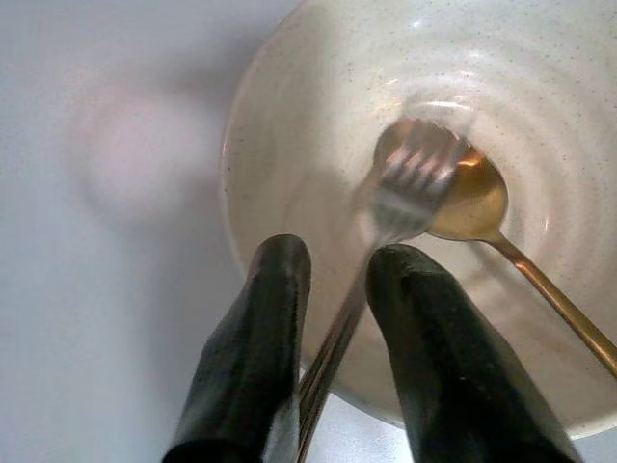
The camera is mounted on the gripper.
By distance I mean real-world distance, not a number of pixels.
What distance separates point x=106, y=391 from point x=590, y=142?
Approximately 21.2cm
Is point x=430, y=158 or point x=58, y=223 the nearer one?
Point x=430, y=158
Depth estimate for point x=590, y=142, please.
Approximately 13.9cm
